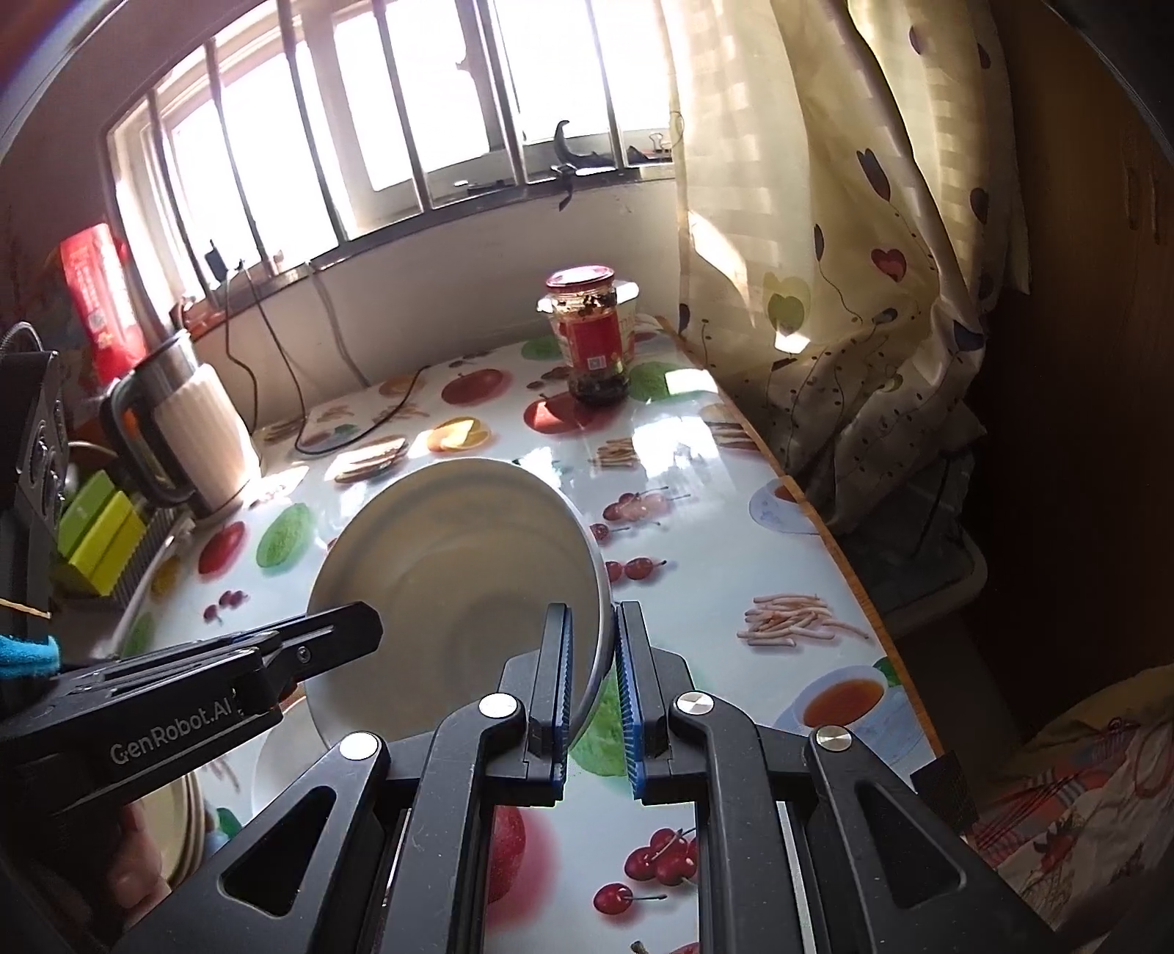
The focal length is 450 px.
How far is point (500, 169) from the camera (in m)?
0.52
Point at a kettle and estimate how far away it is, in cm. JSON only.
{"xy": [210, 475], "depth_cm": 42.0}
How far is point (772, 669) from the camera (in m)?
0.23
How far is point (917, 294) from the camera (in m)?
0.40
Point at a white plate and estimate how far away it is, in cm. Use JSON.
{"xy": [462, 555], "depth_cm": 15.9}
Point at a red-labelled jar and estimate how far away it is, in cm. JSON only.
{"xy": [585, 319], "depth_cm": 39.4}
